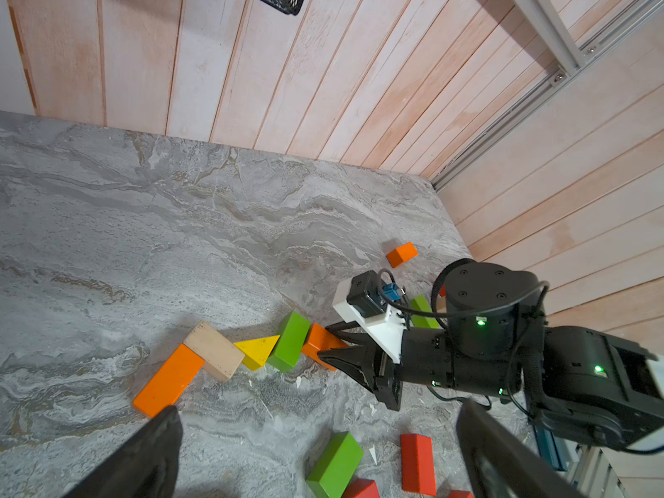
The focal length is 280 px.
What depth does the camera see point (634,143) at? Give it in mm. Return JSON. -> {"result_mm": 597}
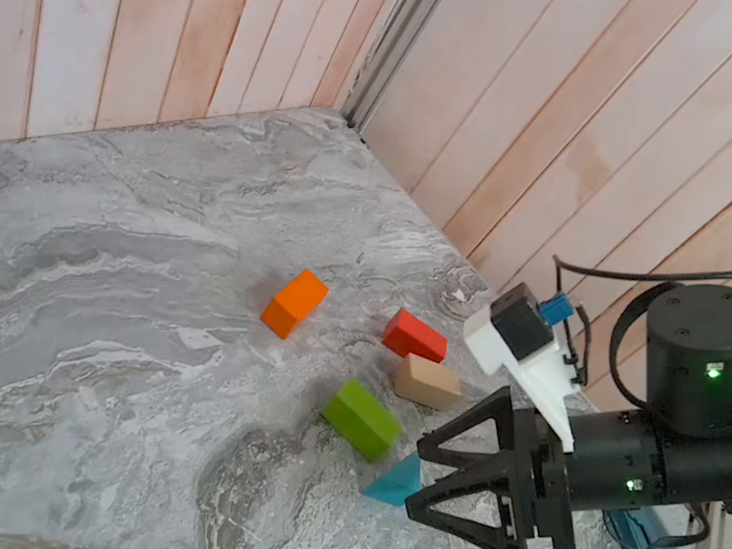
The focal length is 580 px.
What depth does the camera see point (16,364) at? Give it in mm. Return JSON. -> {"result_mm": 379}
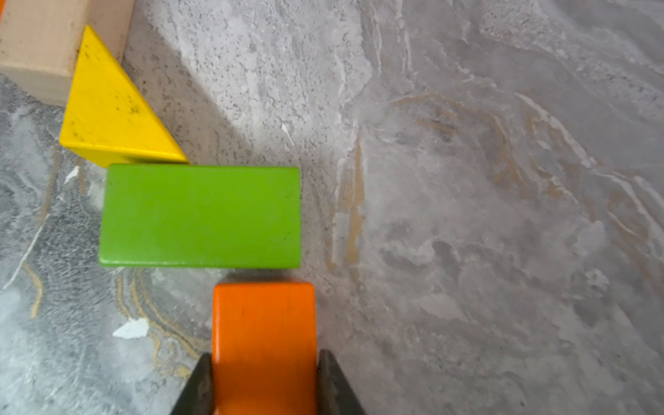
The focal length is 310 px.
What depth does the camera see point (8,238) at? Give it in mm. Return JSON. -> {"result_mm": 98}
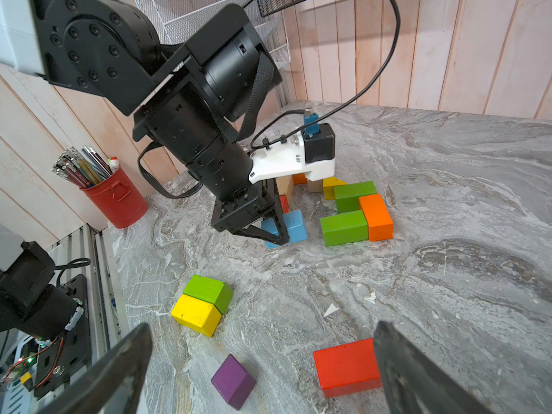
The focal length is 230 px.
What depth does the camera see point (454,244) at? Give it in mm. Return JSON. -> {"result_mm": 299}
